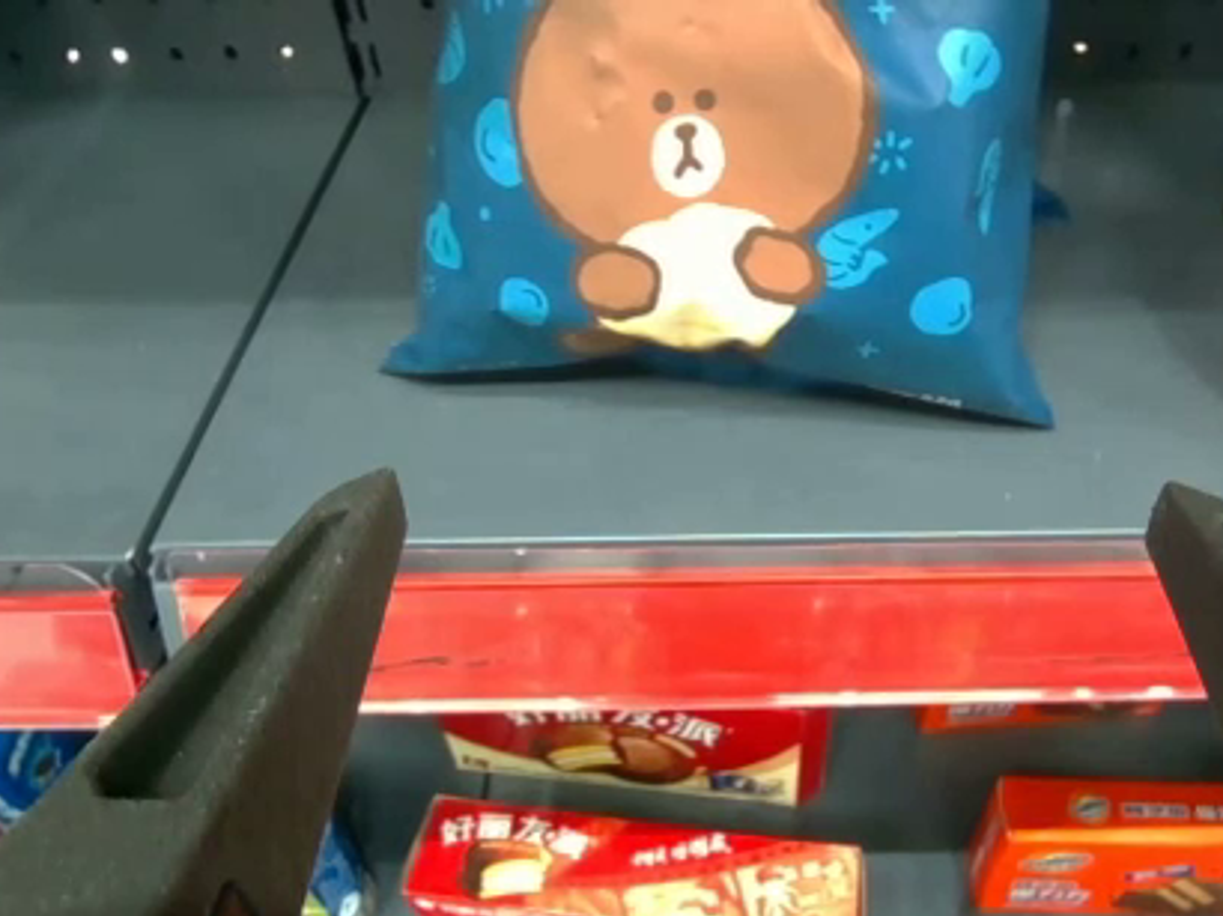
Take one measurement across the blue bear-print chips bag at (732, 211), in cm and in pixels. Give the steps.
True size ≈ 16.7 cm
Opposite edges: (428, 211), (1030, 211)
Size in pixels = 1030 - 428 = 602 px
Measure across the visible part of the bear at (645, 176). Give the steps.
True size ≈ 8.6 cm
Opposite edges: (526, 176), (863, 176)
Size in pixels = 863 - 526 = 337 px
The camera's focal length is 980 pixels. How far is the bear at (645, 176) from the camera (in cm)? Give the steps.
Distance from the camera = focal length · true size / size in pixels = 980 · 8.6 / 337 = 25.0 cm
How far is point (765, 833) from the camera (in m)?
0.648
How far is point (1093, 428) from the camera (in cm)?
29.5
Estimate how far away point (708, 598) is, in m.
0.271
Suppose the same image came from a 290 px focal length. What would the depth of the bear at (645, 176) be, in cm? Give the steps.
Distance from the camera = focal length · true size / size in pixels = 290 · 8.6 / 337 = 7.4 cm
